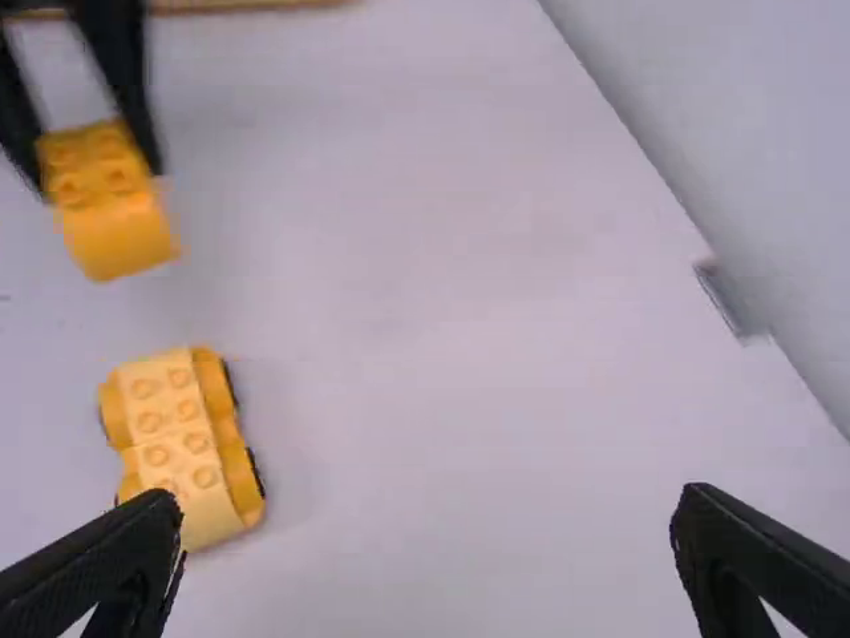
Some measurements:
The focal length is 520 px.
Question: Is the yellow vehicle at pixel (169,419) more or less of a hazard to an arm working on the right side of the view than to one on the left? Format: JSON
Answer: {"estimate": "less"}

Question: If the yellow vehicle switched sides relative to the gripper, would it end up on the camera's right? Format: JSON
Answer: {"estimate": "yes"}

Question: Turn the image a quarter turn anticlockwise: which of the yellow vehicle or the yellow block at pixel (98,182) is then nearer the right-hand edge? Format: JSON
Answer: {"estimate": "the yellow vehicle"}

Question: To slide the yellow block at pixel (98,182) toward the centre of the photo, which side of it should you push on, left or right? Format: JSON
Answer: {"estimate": "left"}

